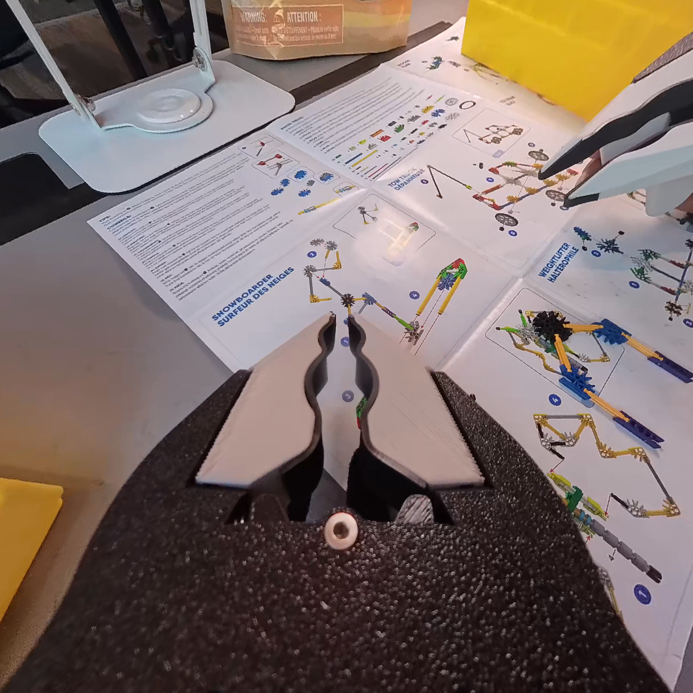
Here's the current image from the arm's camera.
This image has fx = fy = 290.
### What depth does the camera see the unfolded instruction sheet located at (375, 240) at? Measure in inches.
Depth: 8.9 inches.

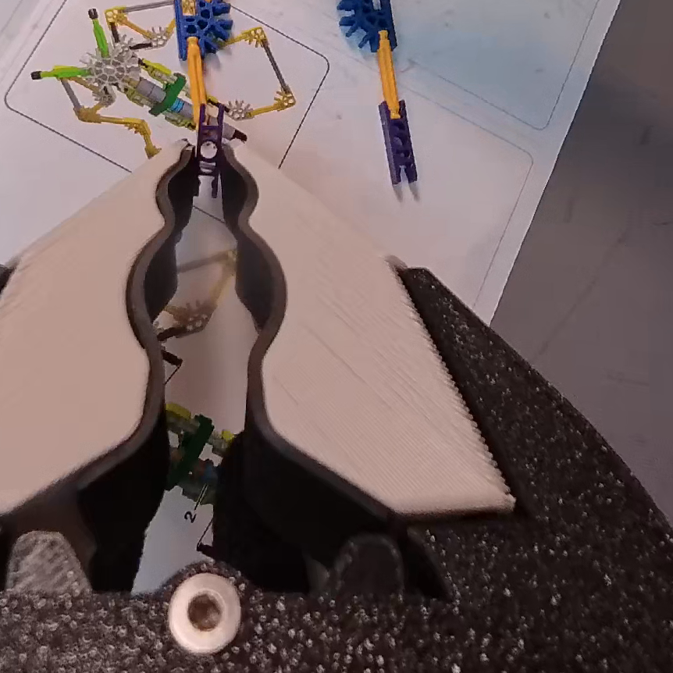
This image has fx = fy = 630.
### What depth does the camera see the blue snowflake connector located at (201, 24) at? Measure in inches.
Depth: 5.9 inches.

